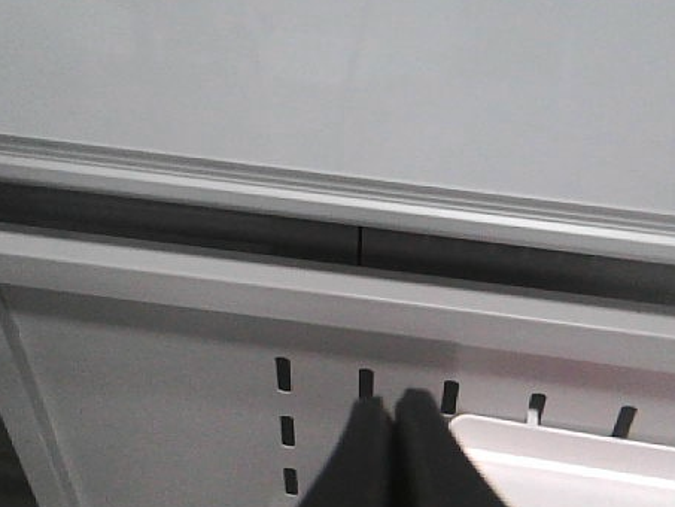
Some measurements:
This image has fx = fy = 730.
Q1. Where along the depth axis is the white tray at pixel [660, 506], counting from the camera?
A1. It's about 30 cm away.

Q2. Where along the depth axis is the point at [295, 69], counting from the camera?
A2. It's about 25 cm away.

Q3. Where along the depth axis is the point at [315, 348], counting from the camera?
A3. It's about 33 cm away.

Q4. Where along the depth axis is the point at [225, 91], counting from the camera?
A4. It's about 26 cm away.

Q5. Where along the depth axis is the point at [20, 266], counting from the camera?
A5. It's about 33 cm away.

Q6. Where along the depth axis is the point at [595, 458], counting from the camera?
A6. It's about 31 cm away.

